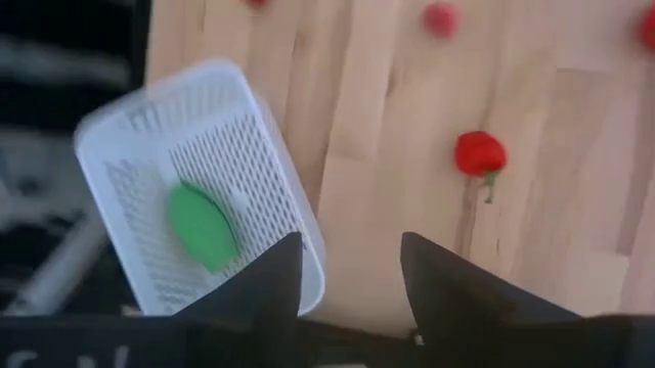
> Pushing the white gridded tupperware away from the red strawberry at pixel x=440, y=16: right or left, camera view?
Left.
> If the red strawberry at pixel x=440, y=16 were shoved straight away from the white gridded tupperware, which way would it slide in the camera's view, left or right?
Right.
